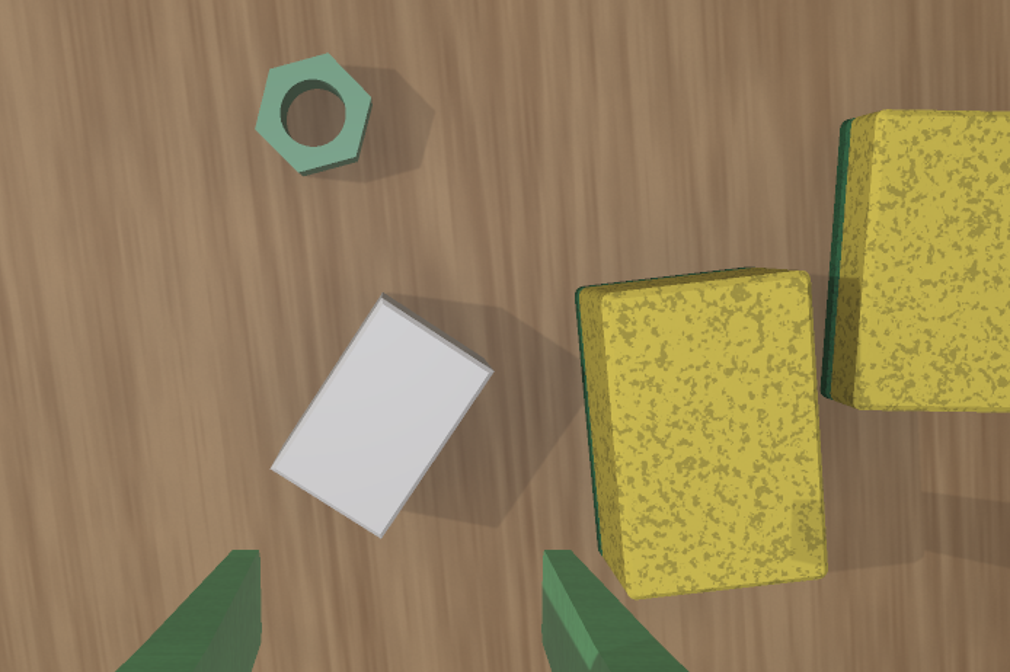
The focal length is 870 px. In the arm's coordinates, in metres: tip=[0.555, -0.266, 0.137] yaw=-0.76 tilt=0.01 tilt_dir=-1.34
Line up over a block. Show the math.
Block: at (382, 415)
Spot straight below the gripper: (397, 443)
Gap right in the picture ~ -0.004 m
Gap up in the picture ~ 0.009 m
Picture right, in the arm's axes = (cos(yaw), sin(yaw)) = (cos(-0.76), sin(-0.76)) = (0.725, -0.689)
Picture up, in the arm's axes = (-sin(yaw), cos(yaw)) = (0.689, 0.725)
Move = gap right * picture right + gap up * picture up = -0.004 * (0.725, -0.689) + 0.009 * (0.689, 0.725) = (0.003, 0.009) m
Target = tip + move = (0.555, -0.266) + (0.003, 0.009) = (0.558, -0.257) m
Length of the move = sqrt(0.003**2 + 0.009**2) = 0.009 m
Lined up before moving (within 0.02 m)? 0.009 < 0.02, so yes
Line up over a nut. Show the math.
Nut: at (303, 82)
Spot straight below the gripper: (397, 443)
Gap right in the picture ~ -0.028 m
Gap up in the picture ~ 0.110 m
Picture right, in the arm's axes = (cos(yaw), sin(yaw)) = (cos(-0.76), sin(-0.76)) = (0.725, -0.689)
Picture up, in the arm's axes = (-sin(yaw), cos(yaw)) = (0.689, 0.725)
Move = gap right * picture right + gap up * picture up = -0.028 * (0.725, -0.689) + 0.110 * (0.689, 0.725) = (0.055, 0.099) m
Target = tip + move = (0.555, -0.266) + (0.055, 0.099) = (0.610, -0.167) m
Length of the move = sqrt(0.055**2 + 0.099**2) = 0.113 m
Lined up before moving (within 0.02 m)? 0.113 >= 0.02, so no
